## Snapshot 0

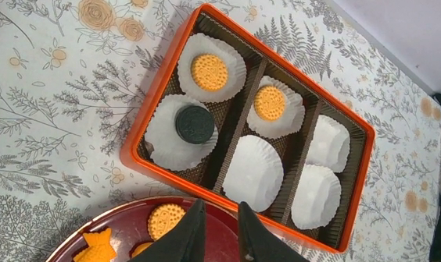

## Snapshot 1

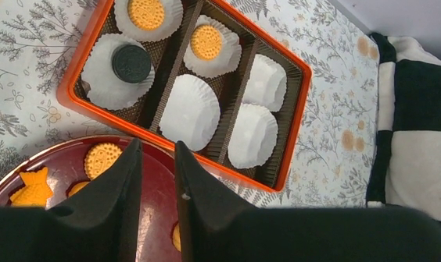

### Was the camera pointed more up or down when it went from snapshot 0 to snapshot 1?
down

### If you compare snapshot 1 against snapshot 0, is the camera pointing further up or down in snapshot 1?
down

